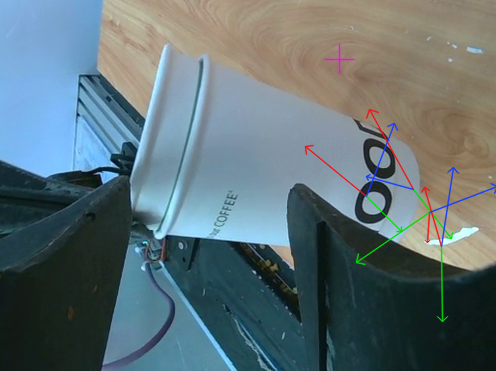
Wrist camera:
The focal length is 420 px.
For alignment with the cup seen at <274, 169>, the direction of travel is right.
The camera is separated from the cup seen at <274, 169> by seven inches.
